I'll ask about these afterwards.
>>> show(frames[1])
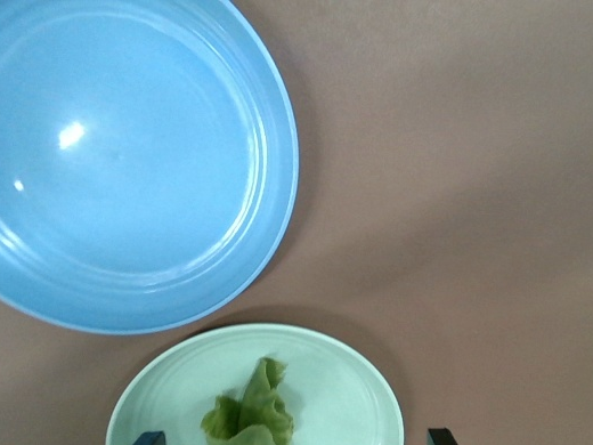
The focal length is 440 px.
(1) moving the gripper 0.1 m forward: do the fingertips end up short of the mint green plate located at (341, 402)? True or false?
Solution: True
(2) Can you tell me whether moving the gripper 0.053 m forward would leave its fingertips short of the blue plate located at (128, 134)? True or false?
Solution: True
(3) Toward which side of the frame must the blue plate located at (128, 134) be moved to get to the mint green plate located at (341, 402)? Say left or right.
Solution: Right
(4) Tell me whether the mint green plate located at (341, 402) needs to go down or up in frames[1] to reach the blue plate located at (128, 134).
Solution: Up
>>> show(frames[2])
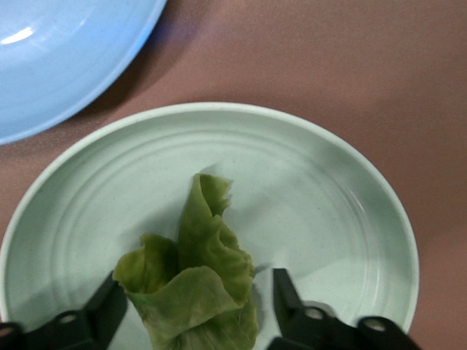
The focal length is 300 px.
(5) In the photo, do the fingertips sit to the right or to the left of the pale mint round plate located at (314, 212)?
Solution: Left
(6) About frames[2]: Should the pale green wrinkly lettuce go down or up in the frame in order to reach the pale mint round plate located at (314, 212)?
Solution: Up
